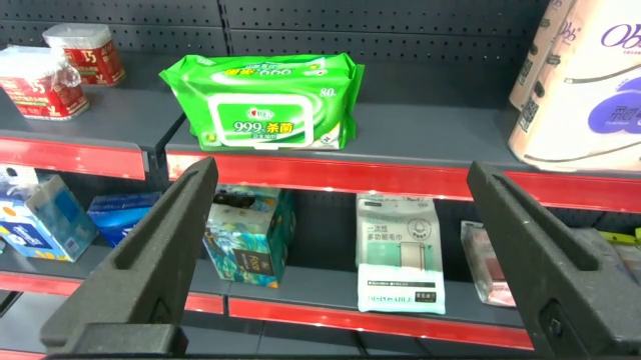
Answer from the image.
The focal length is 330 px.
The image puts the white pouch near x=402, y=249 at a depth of 67.8 centimeters.
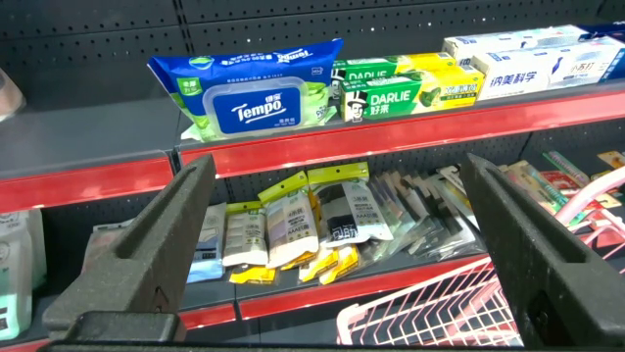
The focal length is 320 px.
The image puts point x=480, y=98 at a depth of 51.3 centimeters.
